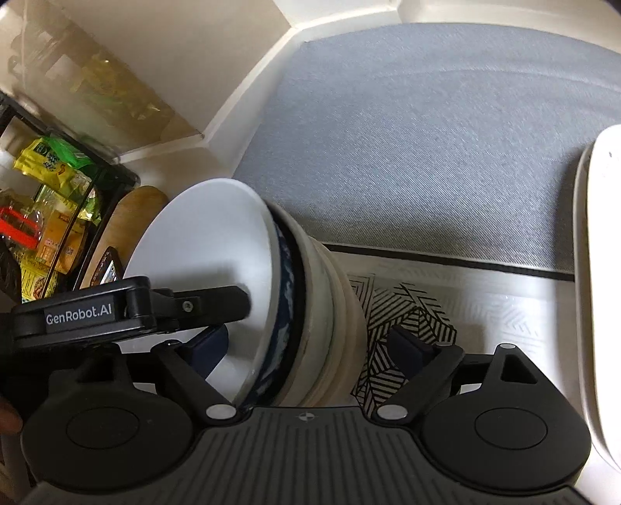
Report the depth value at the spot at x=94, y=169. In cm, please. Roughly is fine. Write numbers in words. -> Thirty-nine centimetres.
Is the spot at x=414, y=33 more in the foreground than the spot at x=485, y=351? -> Nope.
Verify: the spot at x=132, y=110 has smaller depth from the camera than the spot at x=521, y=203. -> Nope.
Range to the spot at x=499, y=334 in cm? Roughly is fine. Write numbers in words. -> Twelve centimetres.
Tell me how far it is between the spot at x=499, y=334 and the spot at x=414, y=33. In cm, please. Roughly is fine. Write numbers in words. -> Thirty-two centimetres.
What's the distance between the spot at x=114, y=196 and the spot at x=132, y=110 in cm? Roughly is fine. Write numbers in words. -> Twenty-seven centimetres.
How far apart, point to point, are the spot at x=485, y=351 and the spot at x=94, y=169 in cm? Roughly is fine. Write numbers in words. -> Sixty centimetres.
